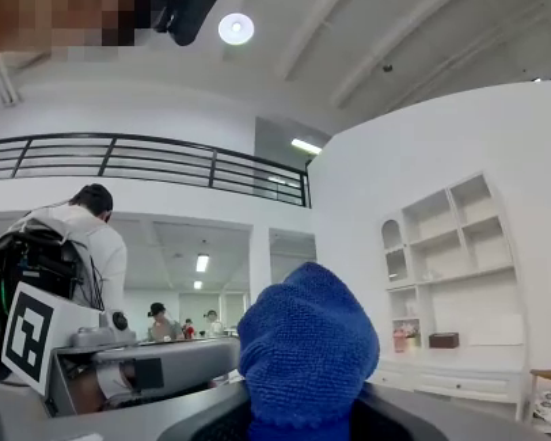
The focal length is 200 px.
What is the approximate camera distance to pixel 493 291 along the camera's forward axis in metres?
0.884

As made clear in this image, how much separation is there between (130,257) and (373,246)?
4.552 metres

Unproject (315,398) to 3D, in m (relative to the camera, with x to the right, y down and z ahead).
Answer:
(0.013, 0.063, 0.054)

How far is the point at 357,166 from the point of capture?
2524 mm

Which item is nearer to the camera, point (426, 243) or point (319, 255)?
point (426, 243)

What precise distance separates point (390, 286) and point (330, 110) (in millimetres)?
4878

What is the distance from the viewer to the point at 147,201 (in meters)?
2.495

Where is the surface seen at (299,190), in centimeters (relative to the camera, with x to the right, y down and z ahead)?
(41.6, -54.1, 373.8)

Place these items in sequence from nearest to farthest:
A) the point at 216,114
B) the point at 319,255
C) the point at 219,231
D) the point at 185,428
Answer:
the point at 185,428 < the point at 319,255 < the point at 219,231 < the point at 216,114

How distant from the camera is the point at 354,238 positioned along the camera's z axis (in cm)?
231.6

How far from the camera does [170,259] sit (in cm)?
440.5

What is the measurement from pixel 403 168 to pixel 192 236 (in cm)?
330.9

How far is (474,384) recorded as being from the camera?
478mm

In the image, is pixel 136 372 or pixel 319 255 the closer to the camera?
pixel 136 372

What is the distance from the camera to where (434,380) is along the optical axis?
2.172 feet

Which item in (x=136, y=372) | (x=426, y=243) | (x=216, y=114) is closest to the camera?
(x=136, y=372)

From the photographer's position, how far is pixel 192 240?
12.159 feet

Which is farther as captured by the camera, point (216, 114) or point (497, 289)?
point (216, 114)

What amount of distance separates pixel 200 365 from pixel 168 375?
22 millimetres

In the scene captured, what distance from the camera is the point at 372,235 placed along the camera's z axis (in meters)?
2.058

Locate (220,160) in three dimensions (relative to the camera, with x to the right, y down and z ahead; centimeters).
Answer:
(-84.1, -92.6, 323.2)

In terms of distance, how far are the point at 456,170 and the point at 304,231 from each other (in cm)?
217.0

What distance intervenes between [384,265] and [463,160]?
1114 mm
